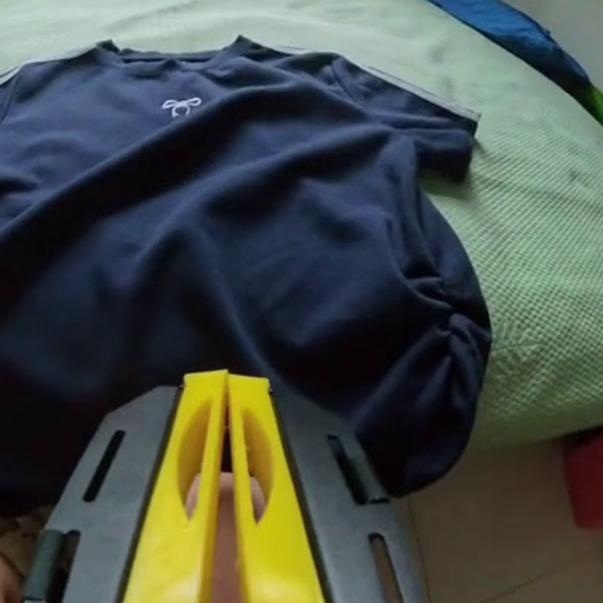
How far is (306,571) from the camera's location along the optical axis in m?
0.060

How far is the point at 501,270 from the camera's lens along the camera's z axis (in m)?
0.308

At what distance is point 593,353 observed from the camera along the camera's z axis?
31.2 centimetres

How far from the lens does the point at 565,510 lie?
697mm

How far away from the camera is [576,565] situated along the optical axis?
641mm

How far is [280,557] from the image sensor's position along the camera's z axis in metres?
0.062

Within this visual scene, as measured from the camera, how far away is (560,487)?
0.717 meters

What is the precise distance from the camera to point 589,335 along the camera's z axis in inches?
12.32

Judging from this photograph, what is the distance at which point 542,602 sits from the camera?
1.958 ft

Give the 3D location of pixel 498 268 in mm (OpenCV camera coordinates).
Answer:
(154, -31, 308)
